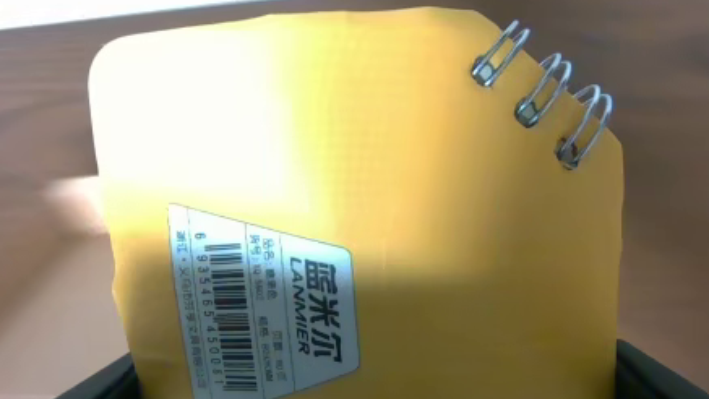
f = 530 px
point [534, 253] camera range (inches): 2.9
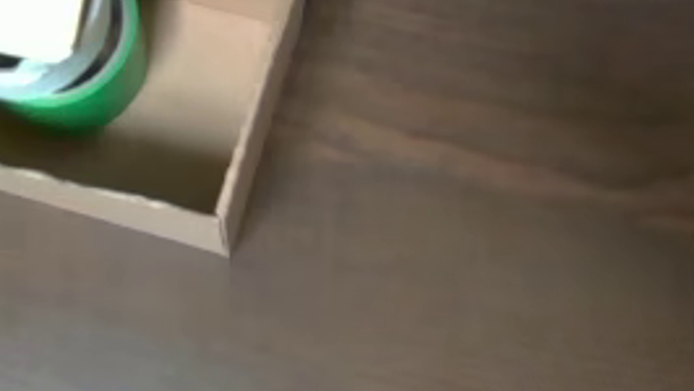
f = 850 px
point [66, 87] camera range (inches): 15.7
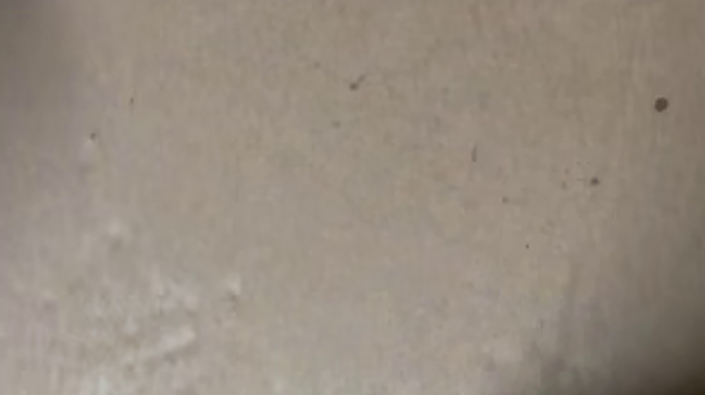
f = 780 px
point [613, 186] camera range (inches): 3.2
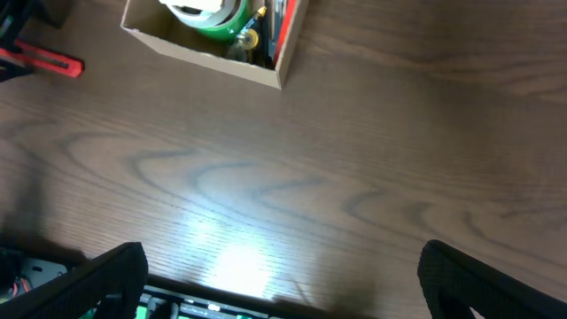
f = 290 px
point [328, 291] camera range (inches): 16.8
